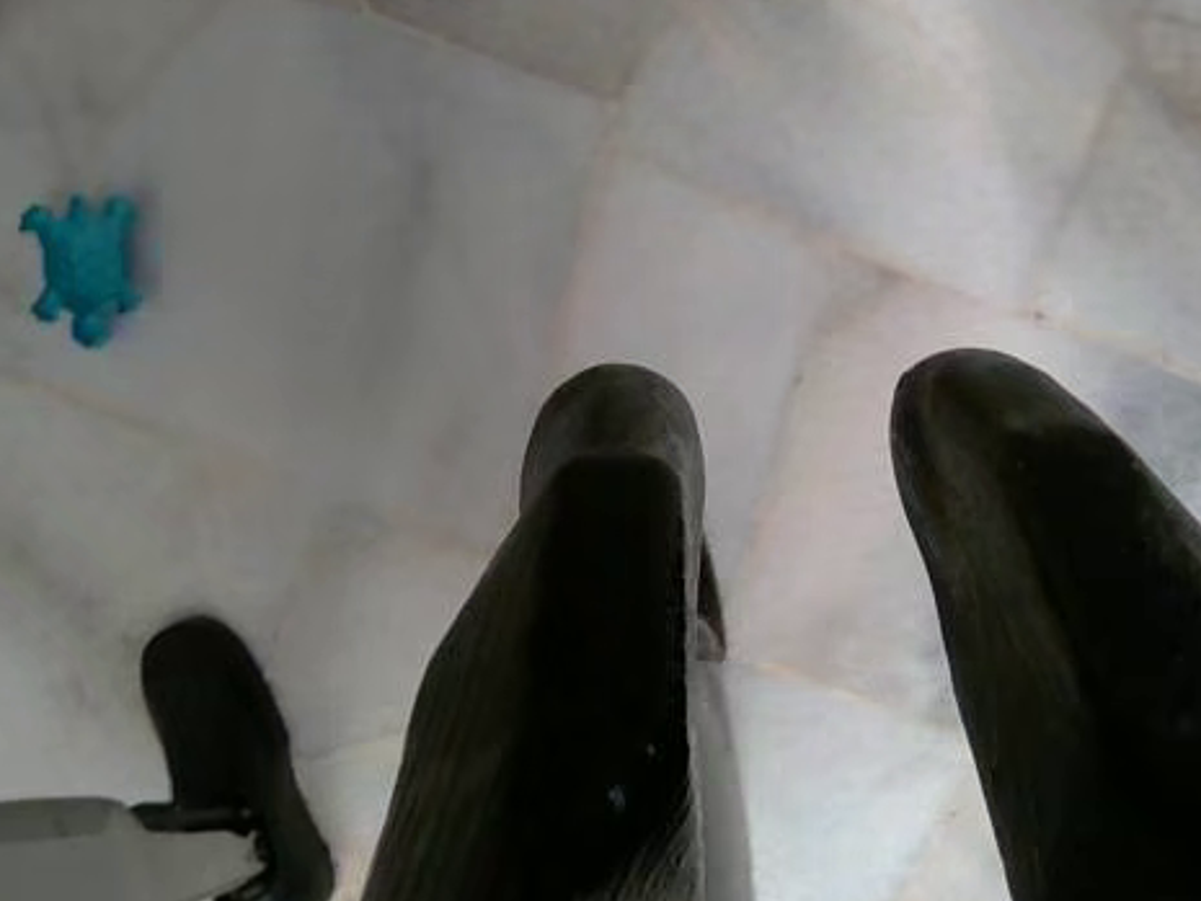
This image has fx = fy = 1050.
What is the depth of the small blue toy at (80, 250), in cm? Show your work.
Physical span: about 9.2 cm
Edges: (80, 194), (80, 344)
Apparent span = 344 - 194 = 150 px
Distance from the camera = focal length * physical span / apparent span = 1050 * 9.2 / 150 = 64.4 cm
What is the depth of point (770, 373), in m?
0.641
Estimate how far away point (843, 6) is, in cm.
64.6
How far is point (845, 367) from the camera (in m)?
0.640
